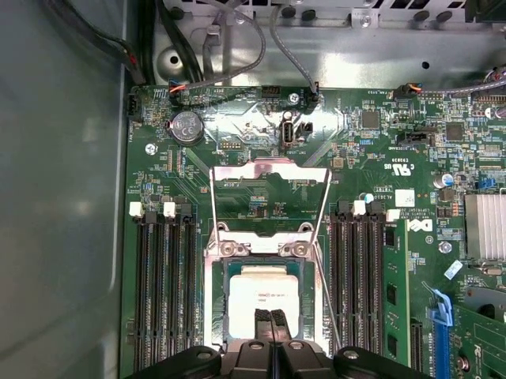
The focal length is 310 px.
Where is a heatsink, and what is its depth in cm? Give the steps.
Pixel: (484, 225)
Endpoints: (485, 194), (485, 260)
Apparent span = 260 - 194 = 66 px
True span ≈ 4.2 cm
Distance from the camera = focal length × true span / apparent span = 310 × 4.2 / 66 = 19.7 cm
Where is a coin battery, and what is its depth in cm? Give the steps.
Pixel: (187, 125)
Endpoints: (175, 115), (199, 141)
Apparent span = √((199 - 175)² + (141 - 115)²) = 35 px
True span ≈ 2.3 cm
Distance from the camera = focal length × true span / apparent span = 310 × 2.3 / 35 = 20.4 cm
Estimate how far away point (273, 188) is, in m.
0.21
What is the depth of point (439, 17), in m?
0.23
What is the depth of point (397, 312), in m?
0.18
